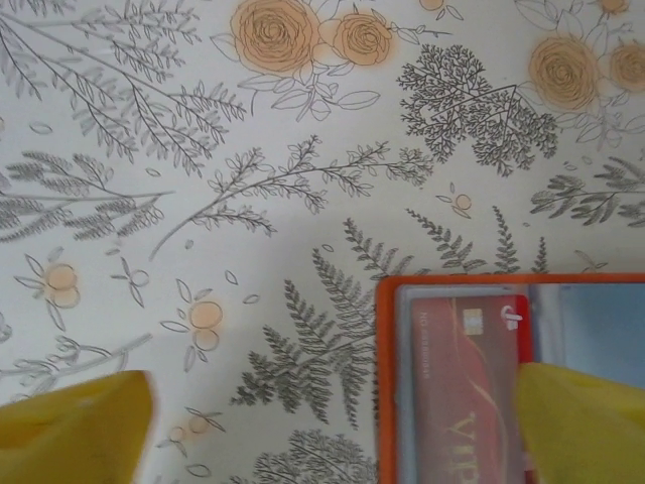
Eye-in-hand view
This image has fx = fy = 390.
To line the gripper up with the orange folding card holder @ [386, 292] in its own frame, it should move 2.4 cm to the right and 2.2 cm down.
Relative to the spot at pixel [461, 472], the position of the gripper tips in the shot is higher.
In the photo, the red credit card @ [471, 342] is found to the right of the gripper.
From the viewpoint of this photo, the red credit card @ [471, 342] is 16.6 cm away.
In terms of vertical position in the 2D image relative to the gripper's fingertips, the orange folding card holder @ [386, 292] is further up.
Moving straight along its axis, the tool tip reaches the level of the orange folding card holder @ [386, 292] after 7.5 cm.
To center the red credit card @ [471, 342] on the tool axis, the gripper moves 5.9 cm to the right and 3.9 cm down.
